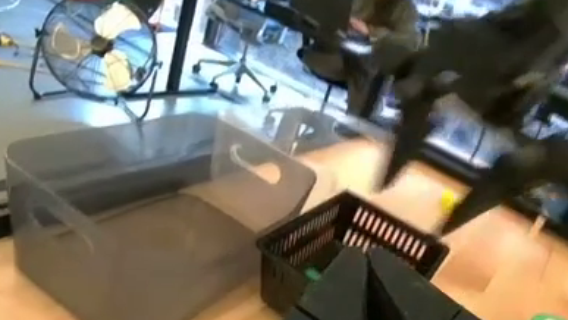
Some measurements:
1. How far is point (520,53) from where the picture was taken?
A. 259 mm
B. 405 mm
A.
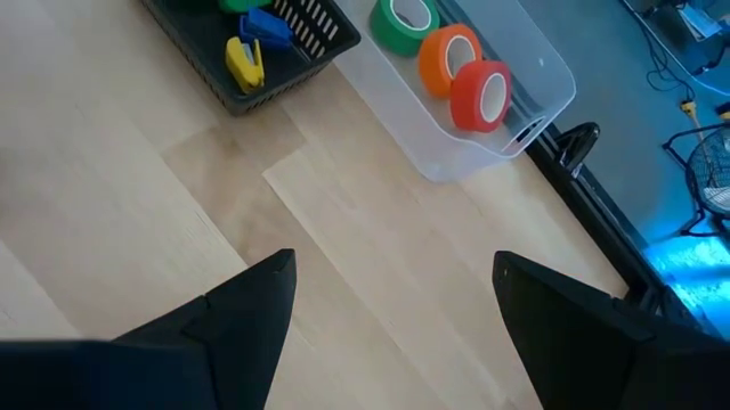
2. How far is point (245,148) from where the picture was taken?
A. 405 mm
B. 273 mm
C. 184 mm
B.
